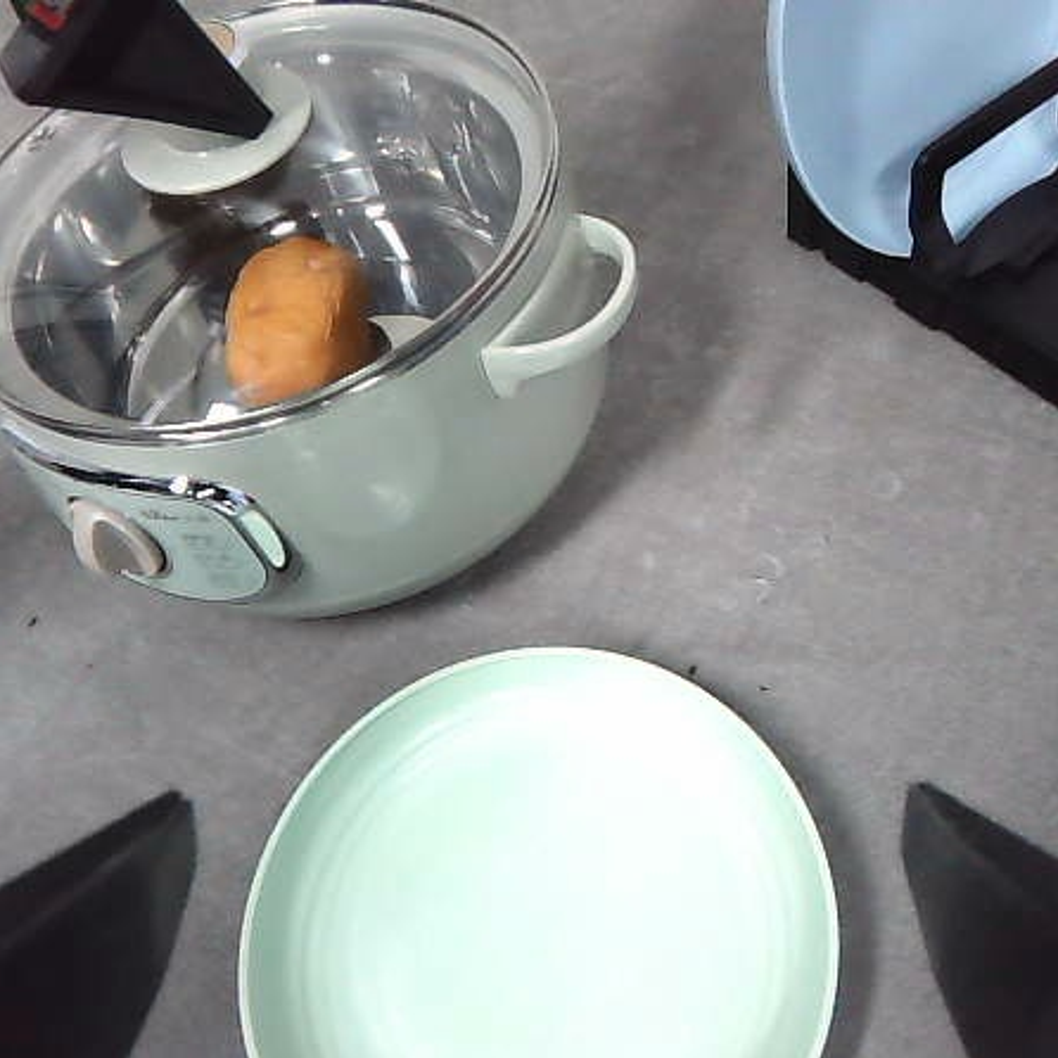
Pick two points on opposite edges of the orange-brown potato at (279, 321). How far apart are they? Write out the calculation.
Real span ≈ 6.1 cm
Opposite edges: (228, 340), (366, 290)
Span in the image = sqrt((366 - 228)^2 + (340 - 290)^2) = 147 px
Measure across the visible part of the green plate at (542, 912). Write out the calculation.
Real span ≈ 19.5 cm
Opposite edges: (252, 893), (831, 893)
Span in the image = 831 - 252 = 579 px
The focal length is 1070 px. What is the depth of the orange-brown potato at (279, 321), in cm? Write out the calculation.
Depth = focal length * real span / span in the image = 1070 * 6.1 / 147 = 44.4 cm
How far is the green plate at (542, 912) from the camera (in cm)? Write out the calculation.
Depth = focal length * real span / span in the image = 1070 * 19.5 / 579 = 36.0 cm
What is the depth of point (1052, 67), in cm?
45.5
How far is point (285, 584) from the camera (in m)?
0.403
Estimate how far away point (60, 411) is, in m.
0.367
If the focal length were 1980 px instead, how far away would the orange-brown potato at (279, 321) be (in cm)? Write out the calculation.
Depth = focal length * real span / span in the image = 1980 * 6.1 / 147 = 82.2 cm
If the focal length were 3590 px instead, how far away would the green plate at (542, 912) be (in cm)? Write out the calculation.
Depth = focal length * real span / span in the image = 3590 * 19.5 / 579 = 120.9 cm
